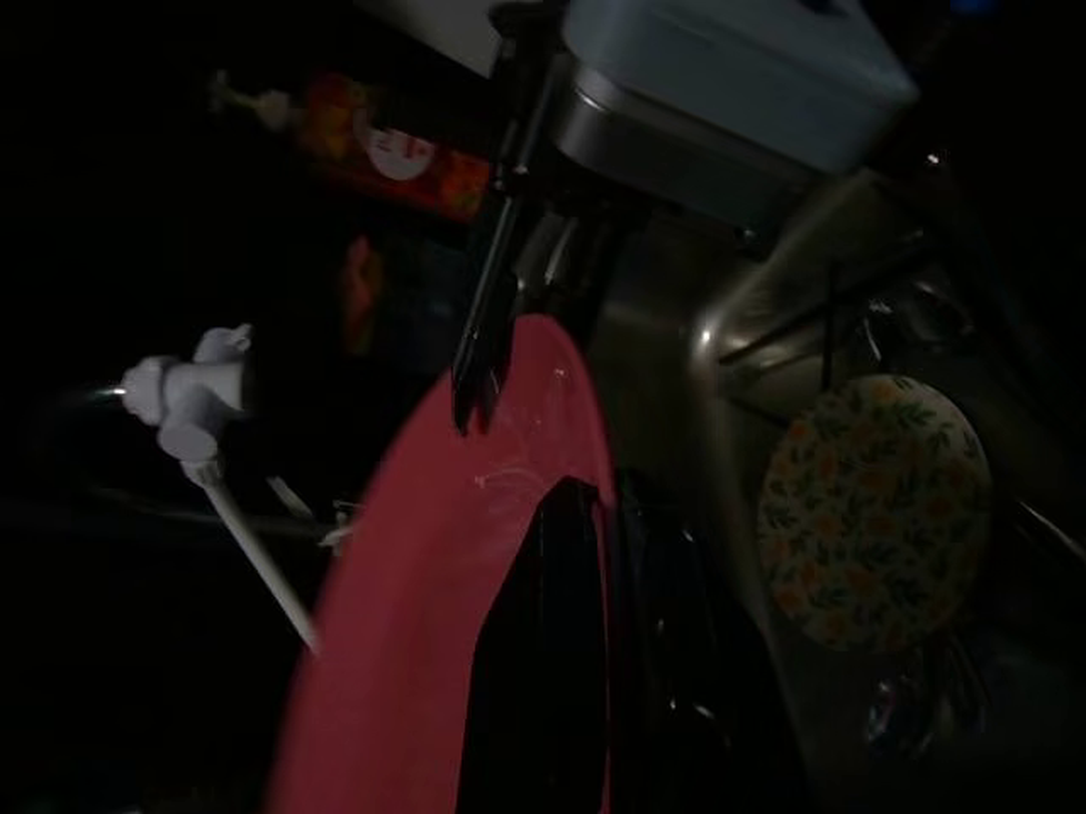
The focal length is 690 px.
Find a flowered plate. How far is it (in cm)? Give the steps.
Position in the image: (876, 490)
Endpoints: (830, 646), (918, 382)
Span in pixels = sqrt((918 - 830)^2 + (646 - 382)^2) = 278 px
Real span ≈ 19.0 cm
Depth = focal length * real span / span in pixels = 690 * 19.0 / 278 = 47.2 cm
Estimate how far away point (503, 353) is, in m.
0.191
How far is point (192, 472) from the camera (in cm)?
36.1
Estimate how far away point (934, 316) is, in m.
0.477
